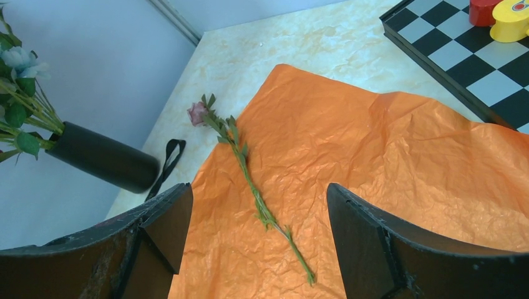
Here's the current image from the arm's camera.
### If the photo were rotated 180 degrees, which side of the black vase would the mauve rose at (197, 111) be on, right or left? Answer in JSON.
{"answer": "left"}

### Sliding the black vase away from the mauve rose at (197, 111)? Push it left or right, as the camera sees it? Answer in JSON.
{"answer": "left"}

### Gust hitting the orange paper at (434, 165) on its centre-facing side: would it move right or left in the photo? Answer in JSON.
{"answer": "right"}

